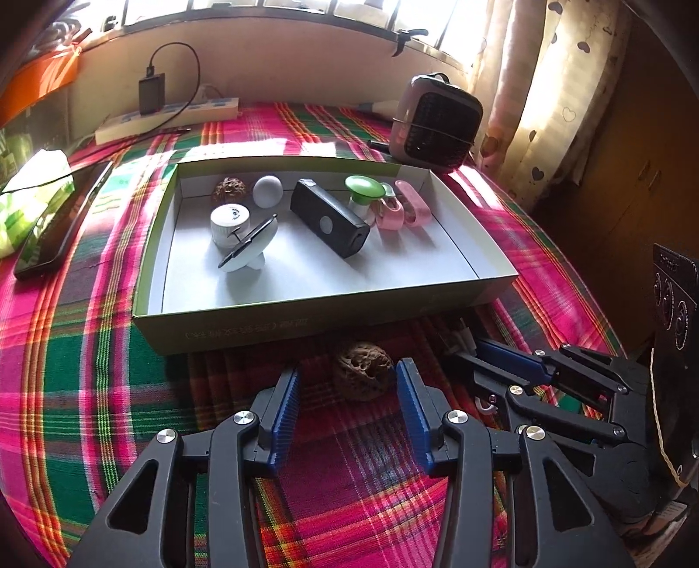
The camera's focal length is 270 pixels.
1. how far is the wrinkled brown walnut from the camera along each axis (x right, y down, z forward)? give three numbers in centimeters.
(0.5, 3.2, 11.6)
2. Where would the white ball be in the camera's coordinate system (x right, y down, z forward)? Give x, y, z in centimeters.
(-6.2, -8.0, 18.7)
